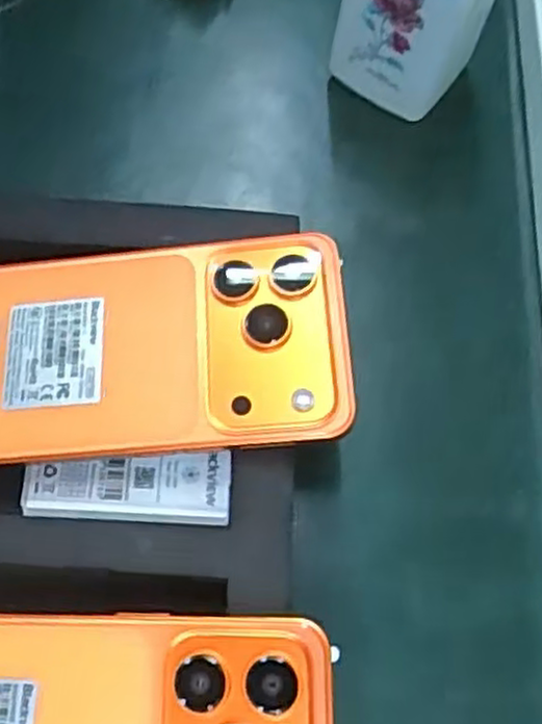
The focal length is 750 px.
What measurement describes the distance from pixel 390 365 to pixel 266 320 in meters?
0.07

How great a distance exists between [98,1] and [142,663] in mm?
304

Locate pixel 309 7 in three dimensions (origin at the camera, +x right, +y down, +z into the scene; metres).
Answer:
(0.019, -0.175, 0.365)

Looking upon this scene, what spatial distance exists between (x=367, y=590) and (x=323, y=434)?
67 millimetres

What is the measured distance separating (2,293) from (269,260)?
0.10 meters

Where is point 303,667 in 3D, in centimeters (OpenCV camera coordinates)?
(0.9, 8.6, 21.8)

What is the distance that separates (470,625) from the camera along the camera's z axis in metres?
0.27

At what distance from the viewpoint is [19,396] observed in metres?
0.26

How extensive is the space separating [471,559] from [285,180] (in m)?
0.17

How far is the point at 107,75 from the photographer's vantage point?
13.43 inches

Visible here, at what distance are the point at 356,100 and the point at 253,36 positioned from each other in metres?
0.06

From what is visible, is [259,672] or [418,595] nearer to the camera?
[259,672]

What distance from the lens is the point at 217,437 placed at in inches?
9.74

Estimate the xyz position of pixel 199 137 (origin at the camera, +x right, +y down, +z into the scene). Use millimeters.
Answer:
(-32, -101, 333)

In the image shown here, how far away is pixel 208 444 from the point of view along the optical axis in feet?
0.81

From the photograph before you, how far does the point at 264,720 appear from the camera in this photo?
21.4 centimetres

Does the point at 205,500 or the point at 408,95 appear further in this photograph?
the point at 408,95

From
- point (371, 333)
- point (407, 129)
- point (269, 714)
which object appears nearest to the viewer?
point (269, 714)

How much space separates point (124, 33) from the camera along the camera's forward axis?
35.3cm

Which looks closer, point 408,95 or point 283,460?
point 283,460

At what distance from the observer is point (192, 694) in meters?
0.22

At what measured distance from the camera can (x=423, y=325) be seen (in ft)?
1.03

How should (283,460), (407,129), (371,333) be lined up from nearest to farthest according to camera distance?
(283,460) → (371,333) → (407,129)
